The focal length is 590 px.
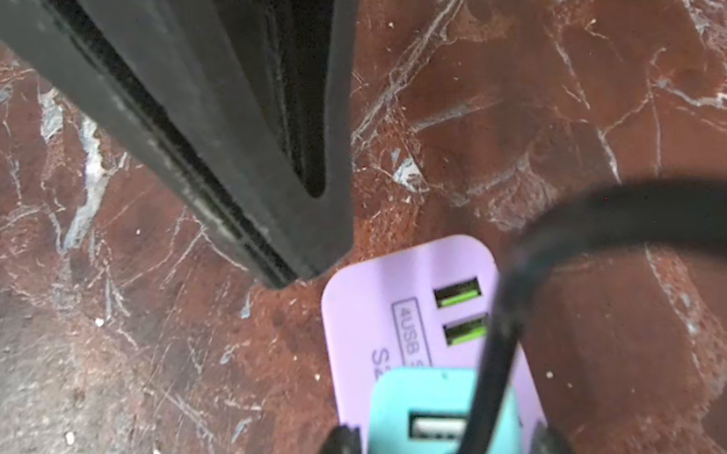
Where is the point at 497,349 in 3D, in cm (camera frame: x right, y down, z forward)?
(1.5, 1.2, 6.5)

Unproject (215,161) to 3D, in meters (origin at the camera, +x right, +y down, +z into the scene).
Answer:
(-0.027, -0.012, 0.114)

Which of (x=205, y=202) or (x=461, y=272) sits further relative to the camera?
(x=461, y=272)

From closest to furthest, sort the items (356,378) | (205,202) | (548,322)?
(205,202), (356,378), (548,322)

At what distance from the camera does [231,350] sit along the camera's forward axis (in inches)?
7.81

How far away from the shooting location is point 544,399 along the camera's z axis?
18.1cm

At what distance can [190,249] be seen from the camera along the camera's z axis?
212 mm

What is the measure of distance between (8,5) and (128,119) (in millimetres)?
27

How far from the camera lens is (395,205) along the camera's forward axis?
0.687 feet

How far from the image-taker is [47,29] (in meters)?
0.109

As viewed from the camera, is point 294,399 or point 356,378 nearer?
point 356,378

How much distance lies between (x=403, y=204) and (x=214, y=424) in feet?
0.274

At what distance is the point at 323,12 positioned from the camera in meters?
0.128

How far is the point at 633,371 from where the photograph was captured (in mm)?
180

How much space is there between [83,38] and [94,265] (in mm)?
119

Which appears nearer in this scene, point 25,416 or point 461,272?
point 461,272

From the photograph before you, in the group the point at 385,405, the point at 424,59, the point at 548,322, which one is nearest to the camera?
the point at 385,405

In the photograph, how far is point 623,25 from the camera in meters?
0.226

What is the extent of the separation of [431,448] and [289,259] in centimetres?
4.7

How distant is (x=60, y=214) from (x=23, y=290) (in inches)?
0.98

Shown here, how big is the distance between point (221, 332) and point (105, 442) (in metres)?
0.040

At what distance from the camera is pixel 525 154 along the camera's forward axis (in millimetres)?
210

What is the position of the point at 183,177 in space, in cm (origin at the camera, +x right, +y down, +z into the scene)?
(-3.4, -1.0, 12.2)
